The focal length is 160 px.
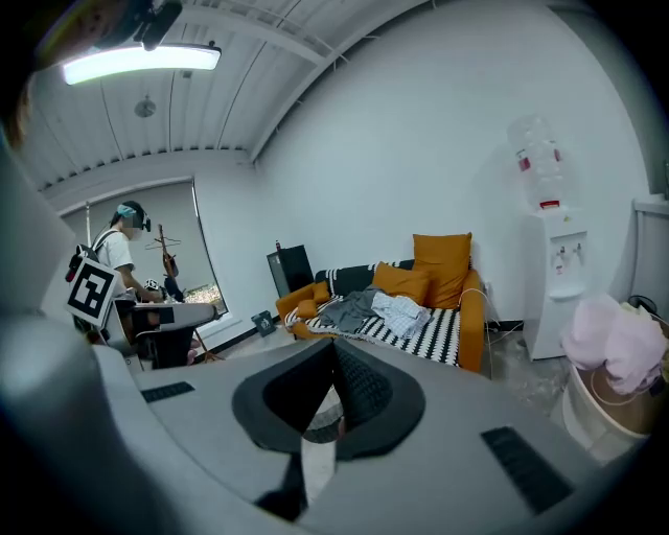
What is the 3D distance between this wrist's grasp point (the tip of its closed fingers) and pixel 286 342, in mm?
1882

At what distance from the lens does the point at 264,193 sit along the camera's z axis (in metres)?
2.368

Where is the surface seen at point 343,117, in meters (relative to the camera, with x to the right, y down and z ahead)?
(0.081, -1.371, 1.161)

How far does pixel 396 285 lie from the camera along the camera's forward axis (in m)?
0.974

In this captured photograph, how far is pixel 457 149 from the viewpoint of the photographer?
72.7 cm

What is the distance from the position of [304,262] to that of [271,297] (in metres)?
0.804

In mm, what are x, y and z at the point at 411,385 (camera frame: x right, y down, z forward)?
(31, 49, 51)

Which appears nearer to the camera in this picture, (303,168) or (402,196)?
(402,196)

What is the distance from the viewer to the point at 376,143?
106.8cm

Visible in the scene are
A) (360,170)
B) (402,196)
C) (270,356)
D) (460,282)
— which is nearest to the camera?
(270,356)

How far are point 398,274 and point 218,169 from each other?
9.320 ft

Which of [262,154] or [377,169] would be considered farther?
[262,154]

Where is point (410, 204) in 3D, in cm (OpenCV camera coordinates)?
(55.8, -44.1, 106.0)

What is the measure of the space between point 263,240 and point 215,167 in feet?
4.653

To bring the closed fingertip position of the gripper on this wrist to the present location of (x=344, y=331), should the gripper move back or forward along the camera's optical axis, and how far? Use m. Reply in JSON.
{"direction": "forward", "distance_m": 0.873}

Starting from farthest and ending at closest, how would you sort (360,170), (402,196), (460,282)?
(360,170) → (402,196) → (460,282)

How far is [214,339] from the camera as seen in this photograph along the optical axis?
1.712m

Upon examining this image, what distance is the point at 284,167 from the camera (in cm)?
189.8

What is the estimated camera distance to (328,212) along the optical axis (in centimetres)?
161.4

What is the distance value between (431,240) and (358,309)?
709 mm

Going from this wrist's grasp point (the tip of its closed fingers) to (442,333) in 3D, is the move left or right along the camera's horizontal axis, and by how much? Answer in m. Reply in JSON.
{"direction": "right", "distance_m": 0.546}

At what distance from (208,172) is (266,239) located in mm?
1395

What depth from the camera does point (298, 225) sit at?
2006mm

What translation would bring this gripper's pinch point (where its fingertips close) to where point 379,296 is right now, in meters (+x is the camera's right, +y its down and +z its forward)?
(0.287, 0.147, 0.839)

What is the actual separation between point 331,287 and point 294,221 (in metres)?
1.027

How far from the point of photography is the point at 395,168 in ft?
3.429
